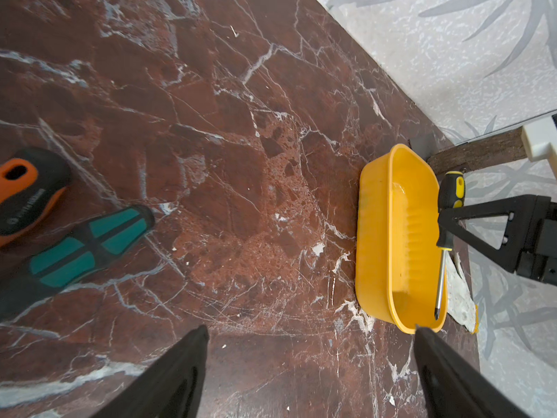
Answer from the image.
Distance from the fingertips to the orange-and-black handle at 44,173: 170 millimeters.
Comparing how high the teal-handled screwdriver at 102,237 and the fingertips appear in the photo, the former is higher.
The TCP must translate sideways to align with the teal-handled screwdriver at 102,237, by 128 millimeters to the left.
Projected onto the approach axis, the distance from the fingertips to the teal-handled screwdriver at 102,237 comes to 59 millimeters.
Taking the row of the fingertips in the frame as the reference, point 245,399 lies below it.
